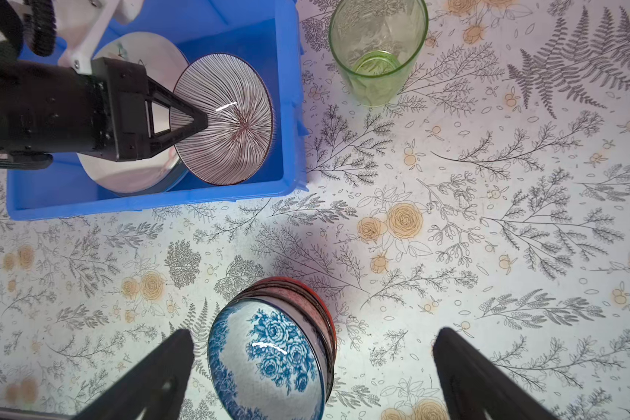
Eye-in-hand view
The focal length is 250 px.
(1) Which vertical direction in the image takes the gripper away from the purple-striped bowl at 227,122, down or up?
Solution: Down.
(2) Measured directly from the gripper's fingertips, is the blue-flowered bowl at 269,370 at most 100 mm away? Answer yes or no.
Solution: No.
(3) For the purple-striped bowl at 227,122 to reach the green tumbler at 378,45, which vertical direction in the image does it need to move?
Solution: Up.
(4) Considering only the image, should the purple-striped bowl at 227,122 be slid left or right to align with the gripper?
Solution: Right.
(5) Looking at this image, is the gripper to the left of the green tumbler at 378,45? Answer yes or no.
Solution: Yes.
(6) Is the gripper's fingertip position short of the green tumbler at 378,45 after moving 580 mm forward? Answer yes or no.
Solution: No.
